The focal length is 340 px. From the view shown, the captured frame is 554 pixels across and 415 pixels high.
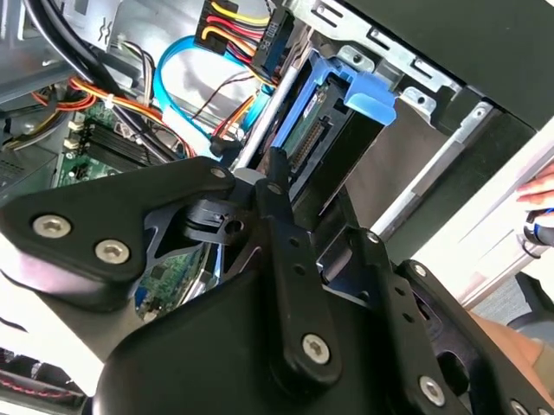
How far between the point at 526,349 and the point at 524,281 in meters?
0.388

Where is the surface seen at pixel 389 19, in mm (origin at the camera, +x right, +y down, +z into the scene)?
(42, -69, 126)

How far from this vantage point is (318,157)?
0.452 ft

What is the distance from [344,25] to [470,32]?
47 mm

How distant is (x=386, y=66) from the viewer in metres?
0.152

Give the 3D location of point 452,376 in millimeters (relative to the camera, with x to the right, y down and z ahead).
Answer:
(50, 48, 96)

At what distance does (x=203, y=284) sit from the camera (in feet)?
1.066

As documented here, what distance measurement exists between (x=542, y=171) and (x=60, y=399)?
506mm

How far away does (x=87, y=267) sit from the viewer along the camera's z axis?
0.063 metres

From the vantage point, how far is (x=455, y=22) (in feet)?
0.412

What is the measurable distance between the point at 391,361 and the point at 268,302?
0.029 m

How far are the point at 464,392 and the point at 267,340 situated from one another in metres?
0.060

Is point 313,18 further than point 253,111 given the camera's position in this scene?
No

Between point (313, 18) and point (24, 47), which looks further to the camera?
point (24, 47)

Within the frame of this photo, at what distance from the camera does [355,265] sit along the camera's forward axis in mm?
114

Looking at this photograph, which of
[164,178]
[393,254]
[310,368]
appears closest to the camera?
[310,368]

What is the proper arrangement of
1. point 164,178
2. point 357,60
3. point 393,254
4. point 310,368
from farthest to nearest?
1. point 393,254
2. point 357,60
3. point 164,178
4. point 310,368

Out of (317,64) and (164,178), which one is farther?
(317,64)

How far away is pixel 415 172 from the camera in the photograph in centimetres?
17.5

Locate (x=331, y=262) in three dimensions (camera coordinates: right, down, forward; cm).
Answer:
(2.1, 2.1, 12.8)

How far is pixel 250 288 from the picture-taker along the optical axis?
8.0 centimetres

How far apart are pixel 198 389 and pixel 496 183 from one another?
15.08 inches

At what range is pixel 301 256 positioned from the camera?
88mm
